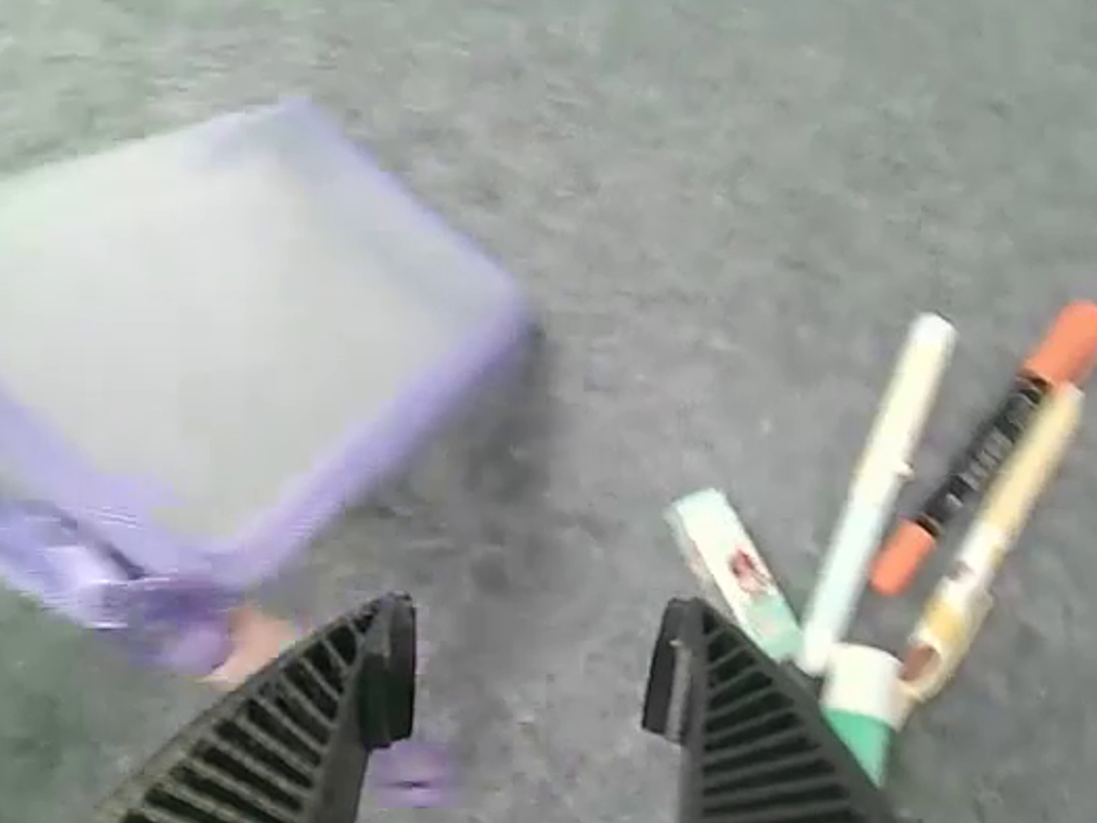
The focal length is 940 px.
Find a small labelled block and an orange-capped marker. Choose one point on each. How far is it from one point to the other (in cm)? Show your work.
Small labelled block: at (725, 560), depth ≈ 31.7 cm
Orange-capped marker: at (995, 445), depth ≈ 34.2 cm
Gap across the image ≈ 11.0 cm
Depth gap = 34.2 - 31.7 = 2.5 cm
Straight-line distance = √(gap across the image² + depth gap²) = √(11.0² + 2.5²) = 11.3 cm
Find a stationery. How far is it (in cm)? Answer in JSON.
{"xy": [899, 537], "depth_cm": 32.8}
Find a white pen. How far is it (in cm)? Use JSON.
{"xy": [878, 484], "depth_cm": 33.1}
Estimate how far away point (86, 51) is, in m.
0.401
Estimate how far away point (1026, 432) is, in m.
0.342
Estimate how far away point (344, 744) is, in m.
0.108
